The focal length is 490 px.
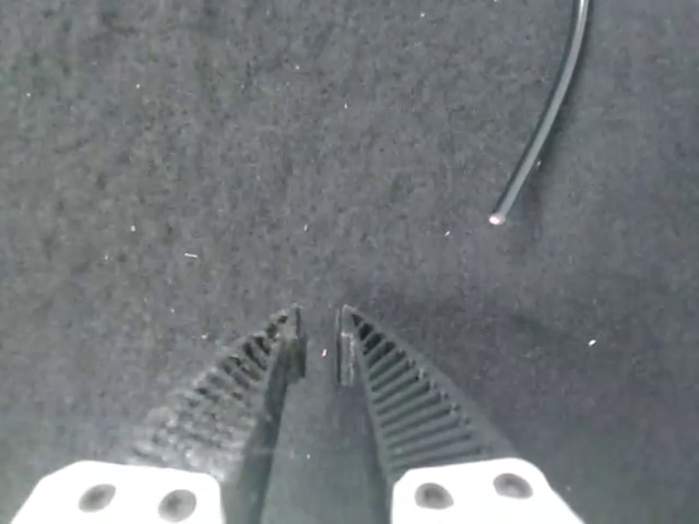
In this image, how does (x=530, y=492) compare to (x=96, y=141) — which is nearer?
(x=530, y=492)

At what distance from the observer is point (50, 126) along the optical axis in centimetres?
14.3

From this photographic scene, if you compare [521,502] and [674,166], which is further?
[674,166]

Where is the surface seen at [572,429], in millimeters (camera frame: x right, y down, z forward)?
(58, 45, 127)

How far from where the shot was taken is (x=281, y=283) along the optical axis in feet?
0.44

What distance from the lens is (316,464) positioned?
0.13 m

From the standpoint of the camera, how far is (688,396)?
0.12m

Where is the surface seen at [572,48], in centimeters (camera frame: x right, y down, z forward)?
(6.0, -5.4, 13.1)

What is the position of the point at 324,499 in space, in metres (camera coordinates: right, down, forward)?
(-0.005, 0.064, 0.130)

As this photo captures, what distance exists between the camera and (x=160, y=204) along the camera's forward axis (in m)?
0.14

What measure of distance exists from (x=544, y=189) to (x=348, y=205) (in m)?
0.05

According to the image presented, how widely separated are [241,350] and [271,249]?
36 mm

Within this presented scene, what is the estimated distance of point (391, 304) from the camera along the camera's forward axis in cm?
13.1

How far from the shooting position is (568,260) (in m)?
0.13

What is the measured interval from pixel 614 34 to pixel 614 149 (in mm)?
31

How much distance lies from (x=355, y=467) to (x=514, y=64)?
11.4 cm

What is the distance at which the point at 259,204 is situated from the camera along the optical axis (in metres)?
0.14

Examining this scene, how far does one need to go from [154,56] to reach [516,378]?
0.13 m

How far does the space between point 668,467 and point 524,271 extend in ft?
0.20

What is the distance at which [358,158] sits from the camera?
0.13 meters

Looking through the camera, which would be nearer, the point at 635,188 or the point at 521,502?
the point at 521,502
